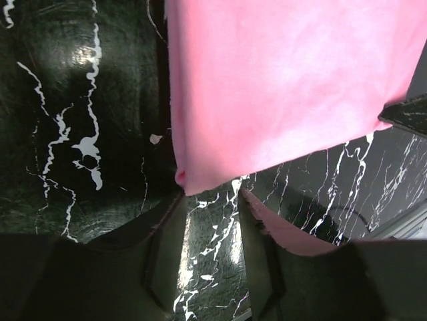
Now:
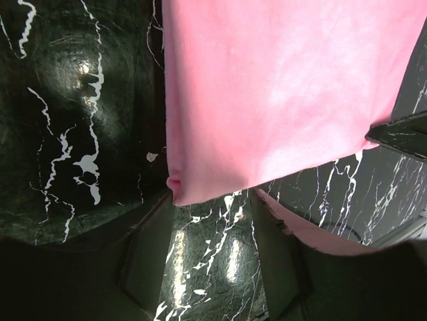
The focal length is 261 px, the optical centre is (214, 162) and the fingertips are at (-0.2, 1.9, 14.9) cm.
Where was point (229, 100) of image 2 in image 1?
[237, 76]
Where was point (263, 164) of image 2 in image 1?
[275, 146]
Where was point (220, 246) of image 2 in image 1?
[227, 231]
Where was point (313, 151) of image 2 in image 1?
[326, 132]
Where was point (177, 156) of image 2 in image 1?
[183, 139]
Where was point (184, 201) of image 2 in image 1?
[191, 189]
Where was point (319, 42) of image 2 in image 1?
[335, 13]
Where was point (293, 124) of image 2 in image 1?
[306, 103]
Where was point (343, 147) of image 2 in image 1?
[356, 128]
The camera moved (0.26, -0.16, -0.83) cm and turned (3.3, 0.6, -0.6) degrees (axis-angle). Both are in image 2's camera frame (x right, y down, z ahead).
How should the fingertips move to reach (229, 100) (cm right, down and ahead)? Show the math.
Same point in image 1: (237, 76)
Lens distortion: small
Without the rotation = (237, 76) rotated by (-3.3, -0.6, 0.6) degrees = (235, 93)
Shift in y = 93 - 100 = -7 px, too small to triangulate
Depth: about 13.1 cm
Right of the camera = (x - centre x) * depth / focal length = (229 - 214) * 13.1 / 261 = 0.8 cm
Down from the camera = (y - centre y) * depth / focal length = (100 - 162) * 13.1 / 261 = -3.1 cm
Offset = (right, down, depth) - fingertips = (0.8, -3.1, 13.1) - (-0.2, 1.9, 14.9) = (1.0, -5.0, -1.8) cm
Would the fingertips close on that exact spot? no
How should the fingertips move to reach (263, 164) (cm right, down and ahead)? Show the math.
Same point in image 1: (275, 146)
Lens distortion: small
Without the rotation = (275, 146) rotated by (-3.3, -0.6, 0.6) degrees = (272, 162)
Shift in x = 272 - 263 = 9 px, too small to triangulate
Depth: about 16.1 cm
Right of the camera = (x - centre x) * depth / focal length = (263 - 214) * 16.1 / 261 = 3.0 cm
Down from the camera = (y - centre y) * depth / focal length = (164 - 162) * 16.1 / 261 = 0.1 cm
Offset = (right, down, depth) - fingertips = (3.0, 0.1, 16.1) - (-0.2, 1.9, 14.9) = (3.2, -1.8, 1.2) cm
Would the fingertips close on that exact spot? no
